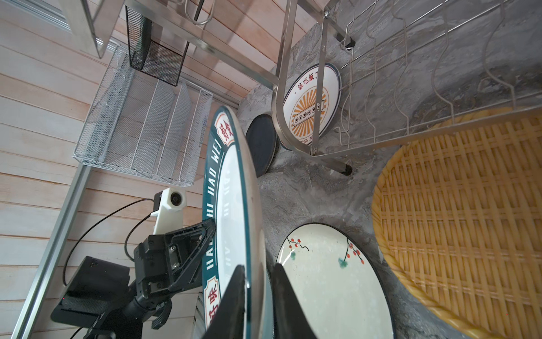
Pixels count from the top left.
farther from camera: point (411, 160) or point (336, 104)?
Point (336, 104) is the farther one.

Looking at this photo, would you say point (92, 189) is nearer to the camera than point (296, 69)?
no

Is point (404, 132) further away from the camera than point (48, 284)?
no

